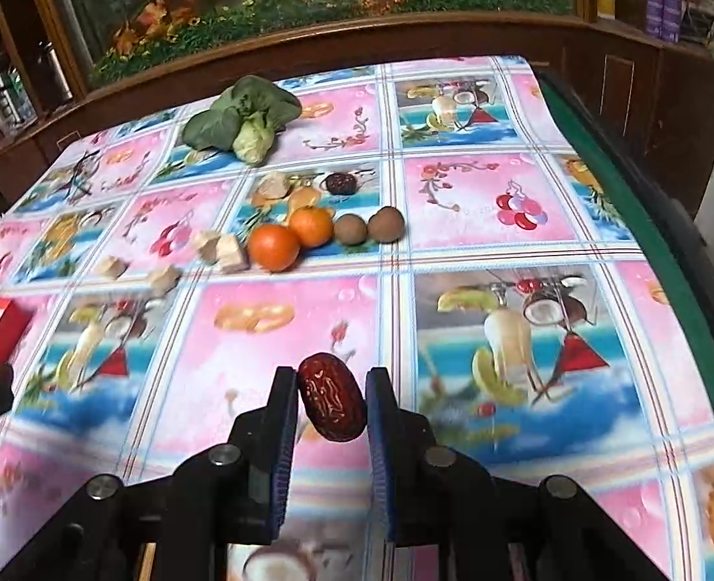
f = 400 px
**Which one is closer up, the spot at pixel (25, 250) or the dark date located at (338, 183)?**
dark date located at (338, 183)

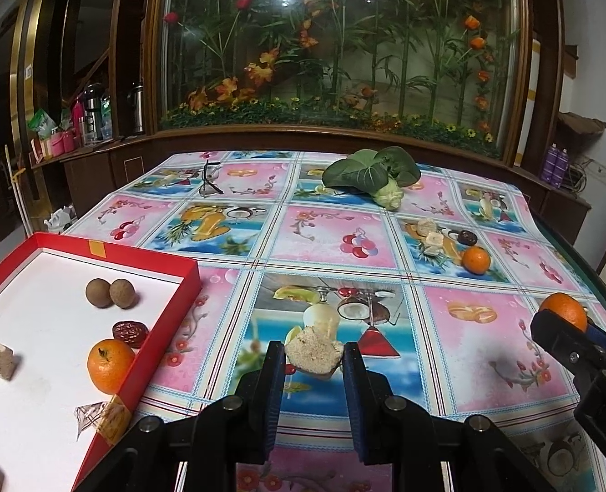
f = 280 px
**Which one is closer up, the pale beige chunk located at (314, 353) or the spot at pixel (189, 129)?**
pale beige chunk located at (314, 353)

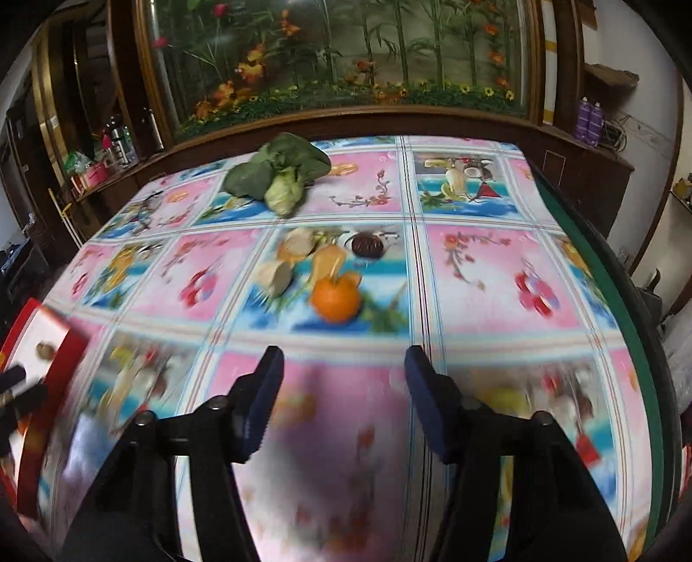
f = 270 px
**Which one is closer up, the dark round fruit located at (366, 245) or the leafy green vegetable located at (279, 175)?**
dark round fruit

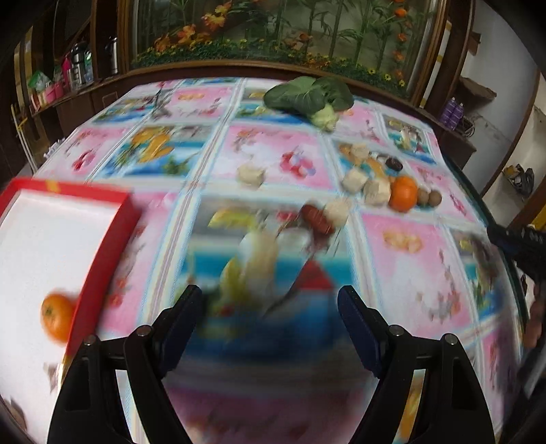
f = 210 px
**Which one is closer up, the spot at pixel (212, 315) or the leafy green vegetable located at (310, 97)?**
spot at pixel (212, 315)

